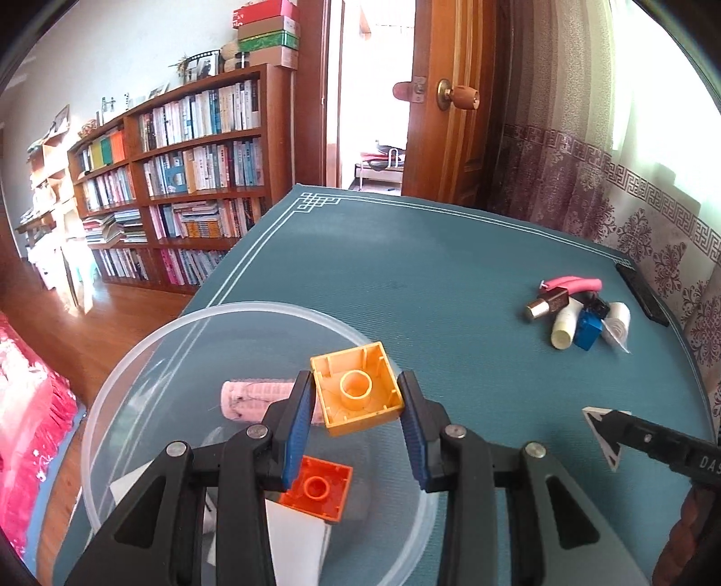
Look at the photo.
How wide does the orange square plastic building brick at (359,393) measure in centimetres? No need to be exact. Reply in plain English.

The estimated width of the orange square plastic building brick at (359,393) is 3 cm.

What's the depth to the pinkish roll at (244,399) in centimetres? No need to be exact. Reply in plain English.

The camera sees the pinkish roll at (244,399) at a depth of 15 cm.

